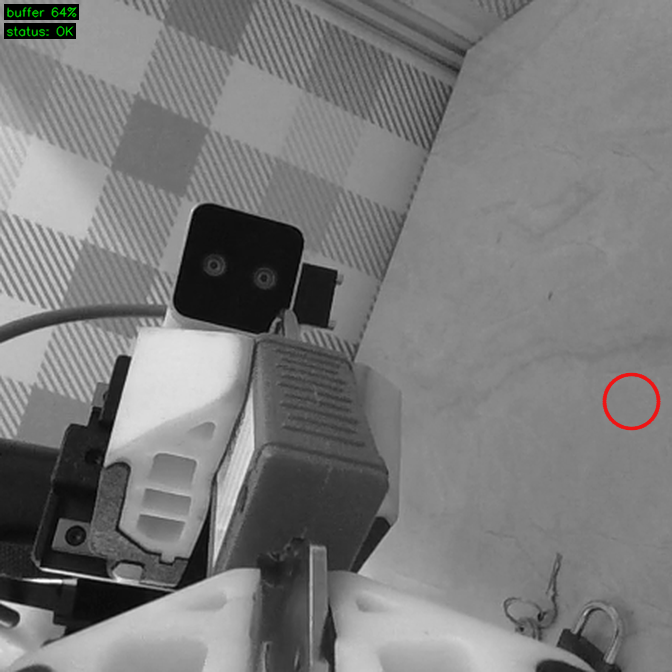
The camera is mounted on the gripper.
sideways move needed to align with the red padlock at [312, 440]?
0.003 m right
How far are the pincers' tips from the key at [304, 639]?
about 0.011 m
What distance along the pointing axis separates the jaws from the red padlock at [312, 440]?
about 0.009 m
